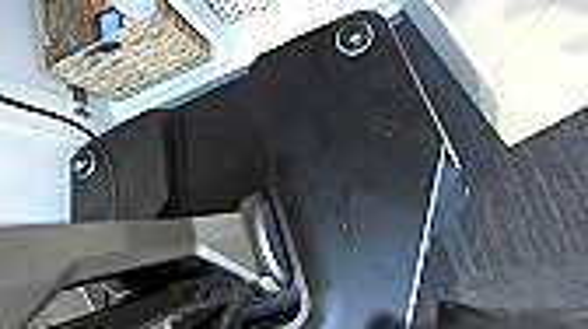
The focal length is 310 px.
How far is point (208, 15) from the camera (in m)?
0.678
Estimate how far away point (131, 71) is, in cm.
71.9
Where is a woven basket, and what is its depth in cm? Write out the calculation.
Pixel: (162, 47)
Opposite edges: (47, 50), (208, 50)
Size in pixels = 208 − 47 = 161 px
Physical size ≈ 36.3 cm
Depth = focal length × physical size ÷ size in pixels = 310 × 36.3 ÷ 161 = 69.9 cm
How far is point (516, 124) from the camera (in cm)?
49.9
